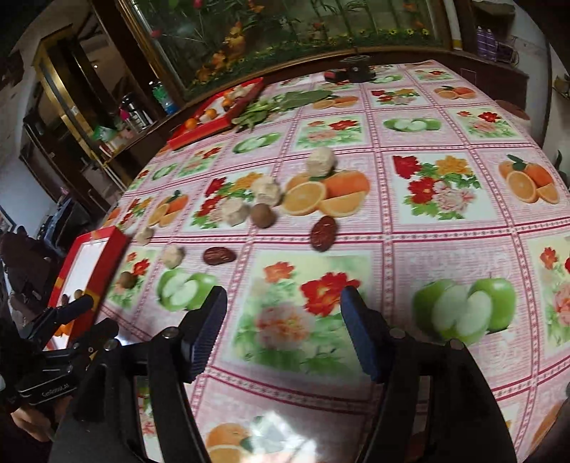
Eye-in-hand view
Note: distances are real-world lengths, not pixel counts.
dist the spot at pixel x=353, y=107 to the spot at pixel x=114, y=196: 402.0 cm.
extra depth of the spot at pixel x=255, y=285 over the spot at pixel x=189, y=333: 9.5 cm.
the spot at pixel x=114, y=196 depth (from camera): 293.7 cm.
